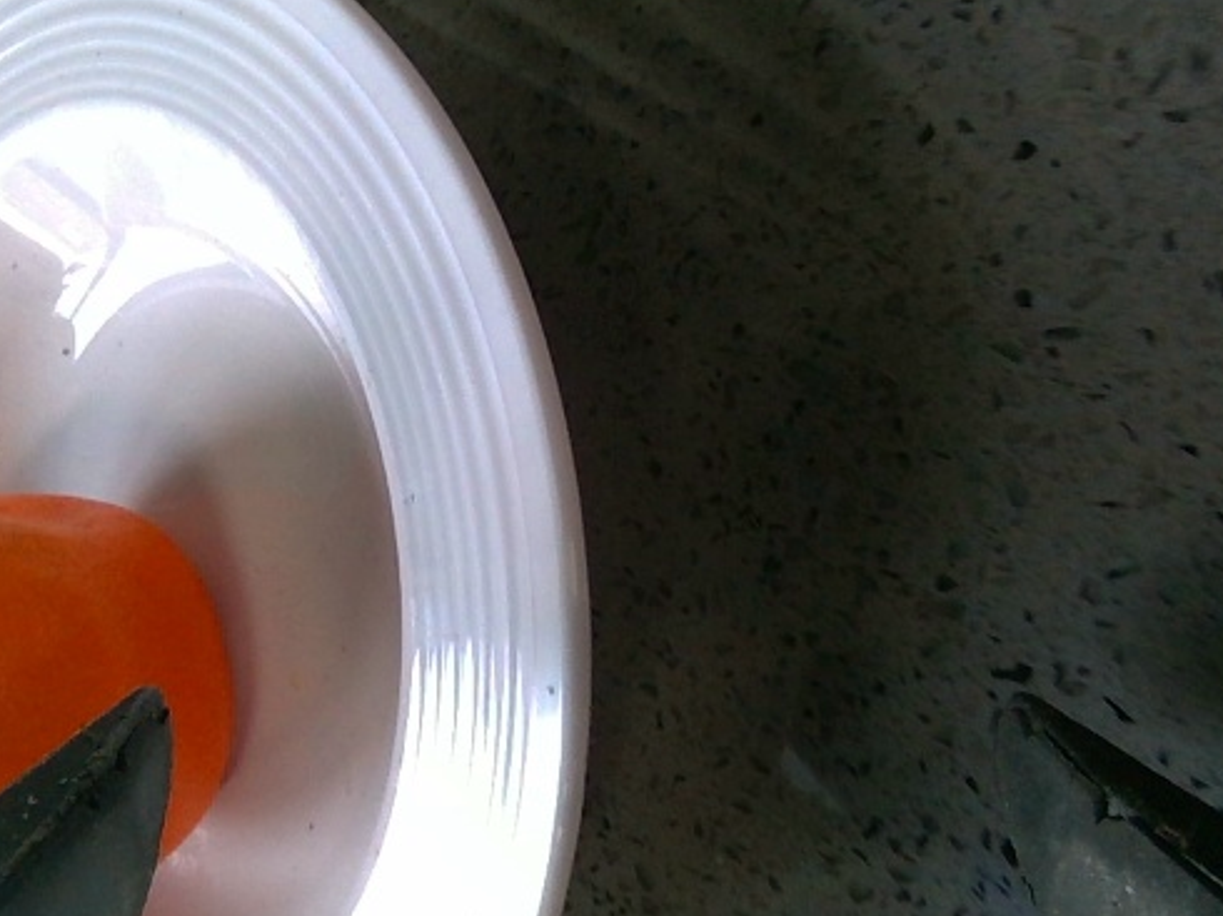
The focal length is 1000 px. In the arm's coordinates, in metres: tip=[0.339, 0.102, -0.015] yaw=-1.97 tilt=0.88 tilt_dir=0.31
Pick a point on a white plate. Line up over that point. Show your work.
White plate: at (165, 255)
Spot straight below the gripper: (746, 695)
Error right in the picture ≈ -0.103 m
Error up in the picture ≈ 0.075 m
Picture right, in the arm's axes = (cos(yaw), sin(yaw)) = (cos(-1.97), sin(-1.97)) = (-0.389, -0.921)
Picture up, in the arm's axes = (-sin(yaw), cos(yaw)) = (0.921, -0.389)
Move = error right × picture right + error up × picture up = -0.103 × (-0.389, -0.921) + 0.075 × (0.921, -0.389) = (0.109, 0.066) m
New position = tip + move = (0.339, 0.102) + (0.109, 0.066) = (0.448, 0.168) m
Length of the move = √(0.109² + 0.066²) = 0.127 m
Lined up before moving (within 0.02 m)? 0.127 ≥ 0.02, so no
